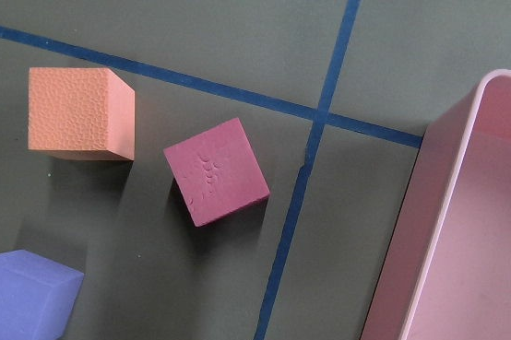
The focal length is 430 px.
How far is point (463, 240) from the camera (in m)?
0.362
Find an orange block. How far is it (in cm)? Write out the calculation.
Location: (80, 106)
Opposite edges: (29, 114), (134, 114)
Apparent span = 134 - 29 = 105 px
Real span ≈ 8.0 cm
Depth = focal length × real span / apparent span = 430 × 8.0 / 105 = 32.8 cm
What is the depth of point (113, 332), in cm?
37.6
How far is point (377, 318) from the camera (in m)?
0.332
